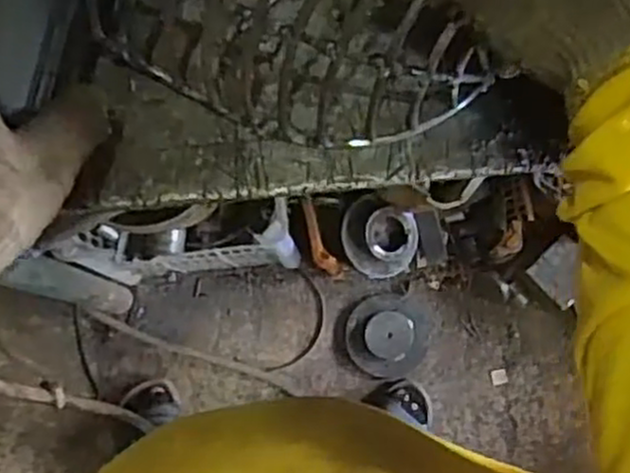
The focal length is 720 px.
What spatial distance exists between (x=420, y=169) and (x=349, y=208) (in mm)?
750

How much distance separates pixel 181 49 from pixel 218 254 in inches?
30.07

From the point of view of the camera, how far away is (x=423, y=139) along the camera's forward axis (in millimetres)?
439

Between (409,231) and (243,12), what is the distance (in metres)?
0.772

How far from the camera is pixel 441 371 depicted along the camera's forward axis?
1.273 m

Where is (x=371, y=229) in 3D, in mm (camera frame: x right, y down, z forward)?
(98, -9, 1182)

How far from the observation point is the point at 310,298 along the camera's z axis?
1.311 meters

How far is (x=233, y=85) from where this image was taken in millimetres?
452

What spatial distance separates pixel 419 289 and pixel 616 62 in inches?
39.76

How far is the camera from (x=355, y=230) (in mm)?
1174

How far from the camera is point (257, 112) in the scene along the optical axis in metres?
0.448

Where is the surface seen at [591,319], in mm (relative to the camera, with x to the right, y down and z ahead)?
(125, 37, 308)

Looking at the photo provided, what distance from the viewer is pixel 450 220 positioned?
4.149ft

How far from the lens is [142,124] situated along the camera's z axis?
0.450 m

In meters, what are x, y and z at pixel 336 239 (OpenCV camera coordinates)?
(0.043, 0.007, 1.193)

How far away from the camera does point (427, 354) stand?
4.222ft

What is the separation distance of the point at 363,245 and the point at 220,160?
752mm

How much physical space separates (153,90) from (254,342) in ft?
2.950
